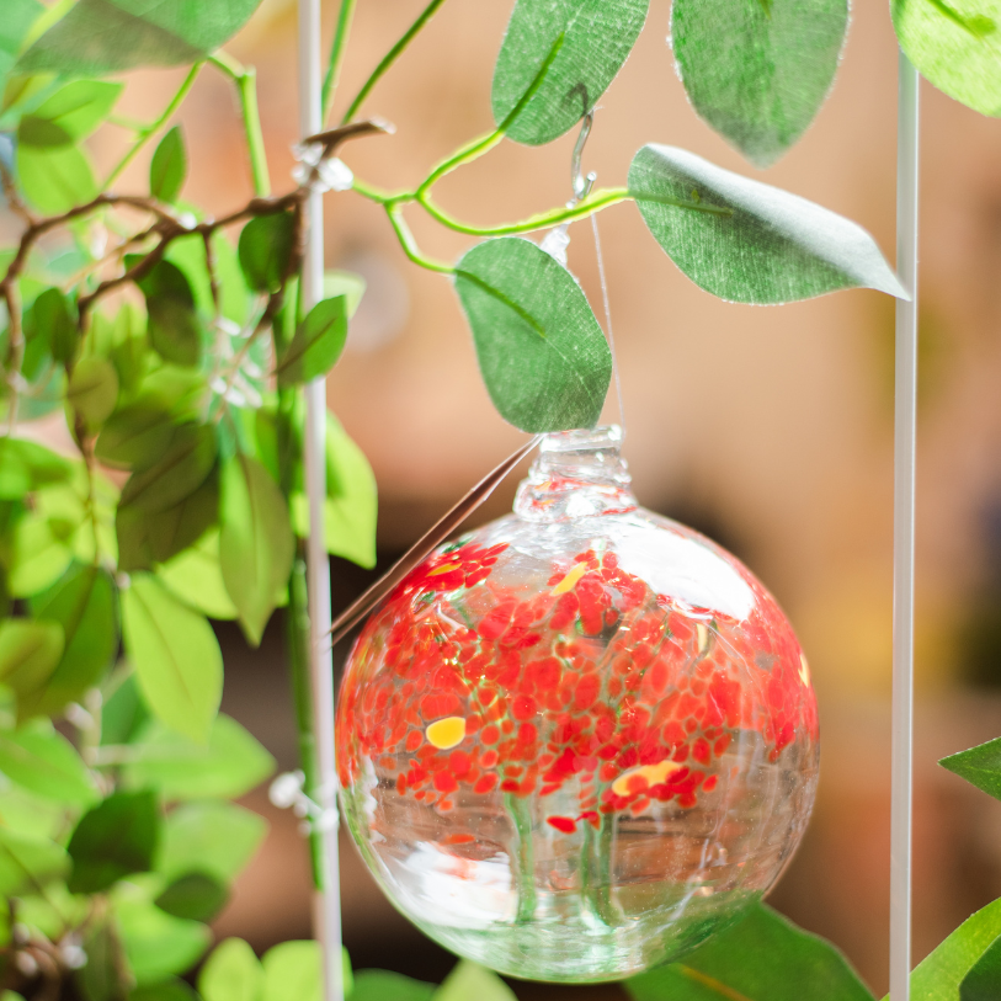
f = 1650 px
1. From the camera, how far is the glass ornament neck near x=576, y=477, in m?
around 0.359 m
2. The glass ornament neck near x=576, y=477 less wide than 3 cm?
yes
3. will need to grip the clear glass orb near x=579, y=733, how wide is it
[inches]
around 3.8 in
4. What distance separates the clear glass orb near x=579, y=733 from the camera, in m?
around 0.324 m
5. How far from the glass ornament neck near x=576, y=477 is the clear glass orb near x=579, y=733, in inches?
around 2.5 in
